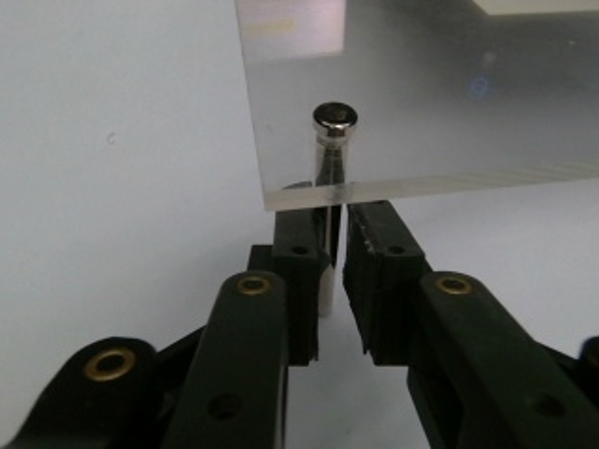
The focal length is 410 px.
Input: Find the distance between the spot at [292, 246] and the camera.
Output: 8.3 cm
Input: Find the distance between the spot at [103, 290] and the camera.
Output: 12.5 cm
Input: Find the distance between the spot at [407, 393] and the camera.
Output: 11.5 cm
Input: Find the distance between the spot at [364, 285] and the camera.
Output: 8.6 cm
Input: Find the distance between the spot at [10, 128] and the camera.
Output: 15.5 cm
